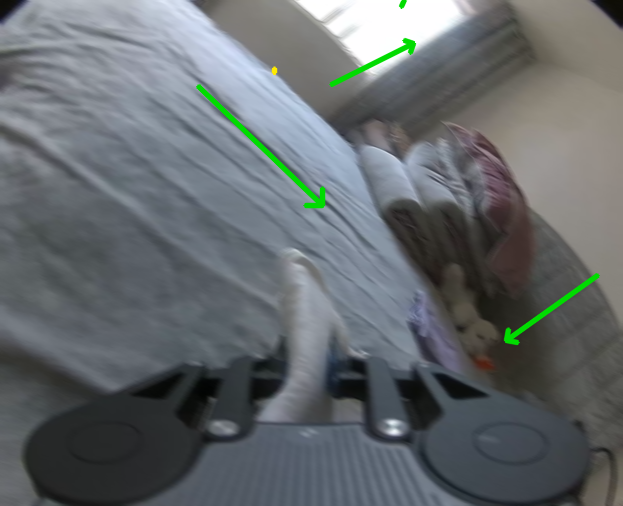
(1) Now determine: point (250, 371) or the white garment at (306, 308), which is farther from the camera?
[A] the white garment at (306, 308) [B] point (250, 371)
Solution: A
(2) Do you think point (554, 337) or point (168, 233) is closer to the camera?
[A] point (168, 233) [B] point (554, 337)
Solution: A
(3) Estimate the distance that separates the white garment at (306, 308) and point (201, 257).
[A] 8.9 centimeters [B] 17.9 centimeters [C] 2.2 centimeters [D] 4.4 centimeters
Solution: A
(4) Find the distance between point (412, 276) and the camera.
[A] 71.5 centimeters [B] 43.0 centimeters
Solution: A
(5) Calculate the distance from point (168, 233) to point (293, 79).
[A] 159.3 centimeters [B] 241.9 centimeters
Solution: B
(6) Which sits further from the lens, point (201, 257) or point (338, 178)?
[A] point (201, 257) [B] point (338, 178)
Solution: B
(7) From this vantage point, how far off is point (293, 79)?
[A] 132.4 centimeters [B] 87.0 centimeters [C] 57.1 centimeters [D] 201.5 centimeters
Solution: D
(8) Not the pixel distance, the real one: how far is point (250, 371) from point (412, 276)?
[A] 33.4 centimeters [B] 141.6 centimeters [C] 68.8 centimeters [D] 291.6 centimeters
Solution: C
